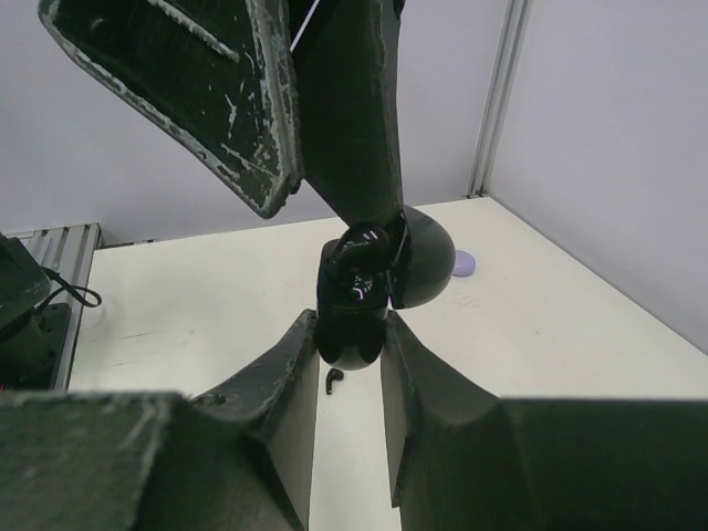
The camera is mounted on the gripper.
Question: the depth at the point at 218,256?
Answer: 63.2 cm.

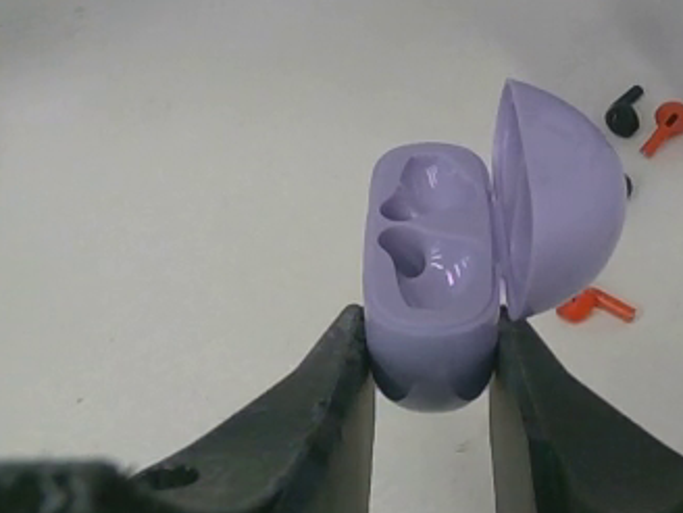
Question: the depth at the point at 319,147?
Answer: 39.5 cm.

